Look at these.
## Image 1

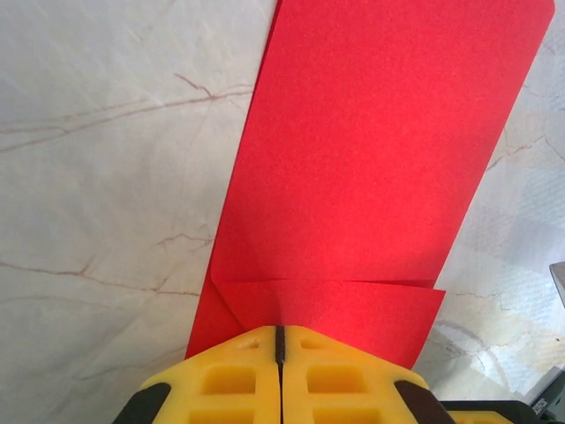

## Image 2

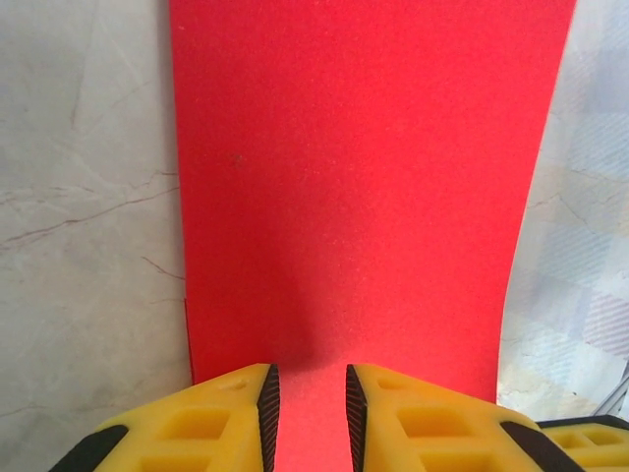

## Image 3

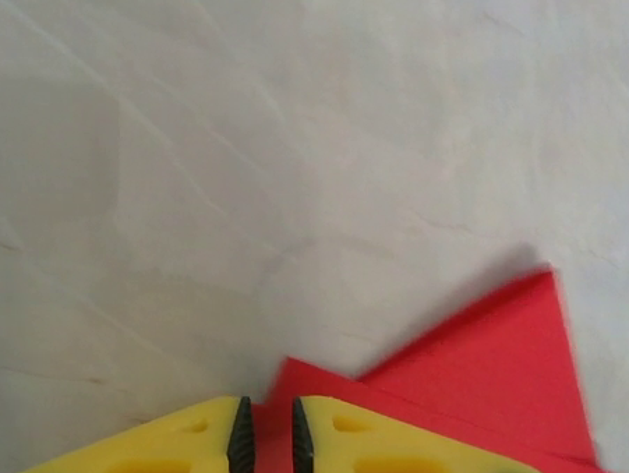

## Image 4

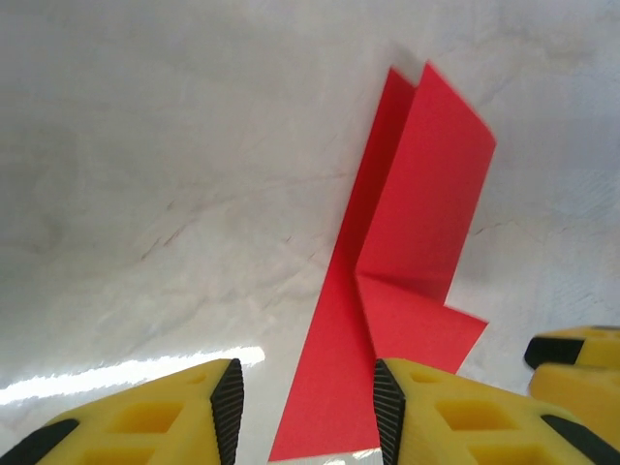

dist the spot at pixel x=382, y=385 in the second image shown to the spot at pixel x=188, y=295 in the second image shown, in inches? About 2 inches
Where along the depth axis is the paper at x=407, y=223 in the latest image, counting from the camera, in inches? About 8 inches
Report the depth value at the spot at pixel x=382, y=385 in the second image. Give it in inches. About 3 inches
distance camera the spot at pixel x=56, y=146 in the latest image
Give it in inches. About 4 inches
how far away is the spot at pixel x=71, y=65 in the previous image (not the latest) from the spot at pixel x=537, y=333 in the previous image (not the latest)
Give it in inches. About 4 inches
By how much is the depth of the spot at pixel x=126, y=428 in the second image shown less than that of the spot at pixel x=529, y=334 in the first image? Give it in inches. 7 inches
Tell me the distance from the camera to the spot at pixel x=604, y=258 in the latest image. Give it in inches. About 16 inches
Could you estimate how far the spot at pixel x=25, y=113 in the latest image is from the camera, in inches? About 4 inches
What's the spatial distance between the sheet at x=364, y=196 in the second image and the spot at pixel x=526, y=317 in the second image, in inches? About 7 inches
